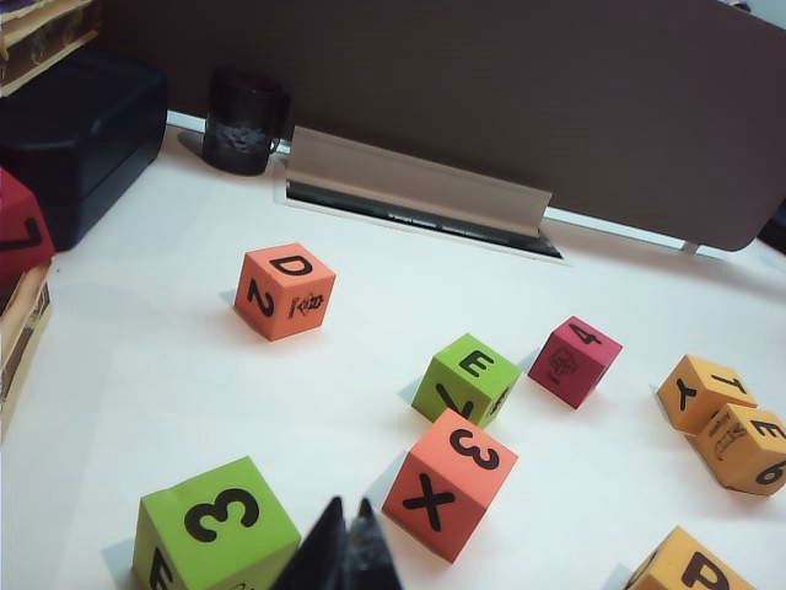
If the green block @ [216, 531] tows the pink block @ [577, 355] behind it, which way is the pair heading in the image, left or right?
Answer: left
Suppose a calibration error shifted a marker from the black mug to the pink block @ [577, 355]. In which direction is the shift, right or left?
Answer: right
If a horizontal line sweeps up the photo from its bottom edge, which would it touch first, the black mug or the green block @ [216, 531]?
Answer: the green block
In an upside-down mirrored copy of this picture, flipped only top to bottom, which half holds the black mug: right or left?
Answer: left
Rotate this image 180 degrees: would the green block @ [216, 531] then appear higher than the black mug?
Answer: yes
